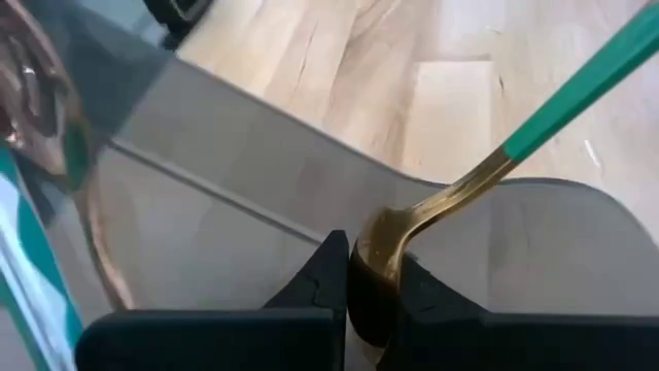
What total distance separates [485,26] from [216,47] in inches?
6.81

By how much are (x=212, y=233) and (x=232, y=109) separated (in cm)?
7.8

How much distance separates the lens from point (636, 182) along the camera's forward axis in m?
0.127

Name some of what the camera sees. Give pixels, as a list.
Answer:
- green handle (577, 93)

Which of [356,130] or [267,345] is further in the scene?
[356,130]

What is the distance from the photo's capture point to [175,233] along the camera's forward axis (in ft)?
0.512

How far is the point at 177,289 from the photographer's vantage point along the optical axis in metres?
0.140

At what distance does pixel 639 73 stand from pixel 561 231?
95 millimetres

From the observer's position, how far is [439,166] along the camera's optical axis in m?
0.148

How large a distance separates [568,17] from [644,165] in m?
0.100

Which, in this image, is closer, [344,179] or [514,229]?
[514,229]

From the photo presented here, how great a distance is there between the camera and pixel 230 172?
171 millimetres

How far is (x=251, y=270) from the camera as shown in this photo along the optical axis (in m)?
0.140

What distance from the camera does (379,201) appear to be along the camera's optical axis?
147 mm

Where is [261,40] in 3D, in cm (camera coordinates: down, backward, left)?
(-9.9, -22.5, 4.4)

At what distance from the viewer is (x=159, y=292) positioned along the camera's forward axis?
141 millimetres

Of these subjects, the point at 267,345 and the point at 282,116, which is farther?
the point at 282,116

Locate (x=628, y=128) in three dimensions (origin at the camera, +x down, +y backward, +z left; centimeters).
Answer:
(-2.5, -14.0, -12.9)
